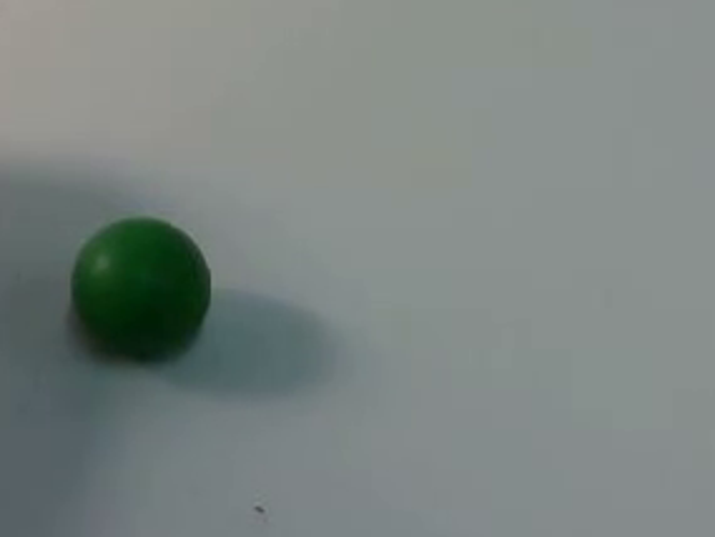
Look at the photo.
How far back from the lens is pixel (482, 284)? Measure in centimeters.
Around 51.1 cm.
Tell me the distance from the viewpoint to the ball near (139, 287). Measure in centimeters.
About 46.4 cm from the camera.
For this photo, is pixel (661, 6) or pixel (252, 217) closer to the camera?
Should be pixel (252, 217).
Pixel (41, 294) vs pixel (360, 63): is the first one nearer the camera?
Yes
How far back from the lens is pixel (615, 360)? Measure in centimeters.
Looks like 48.8 cm.
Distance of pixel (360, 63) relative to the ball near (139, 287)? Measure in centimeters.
Estimated: 16.8 cm.
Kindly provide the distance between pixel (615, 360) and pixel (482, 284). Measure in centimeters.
Around 5.2 cm, point to point.
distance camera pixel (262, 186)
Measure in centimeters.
Pixel (262, 186) sits about 54.3 cm away.
